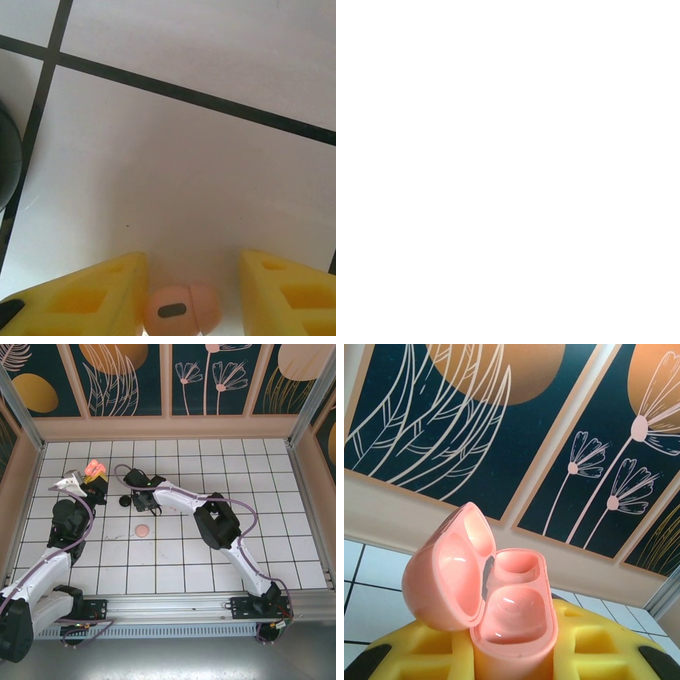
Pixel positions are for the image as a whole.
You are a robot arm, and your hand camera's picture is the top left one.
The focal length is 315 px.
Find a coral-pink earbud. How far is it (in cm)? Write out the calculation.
Pixel: (180, 311)
Endpoints: (144, 311), (220, 311)
Apparent size = 220 - 144 = 76 px
True size: about 2.1 cm
Depth = focal length * true size / apparent size = 315 * 2.1 / 76 = 8.7 cm
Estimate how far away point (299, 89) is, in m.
0.091
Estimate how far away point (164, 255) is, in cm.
9.5
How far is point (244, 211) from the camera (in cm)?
9.3
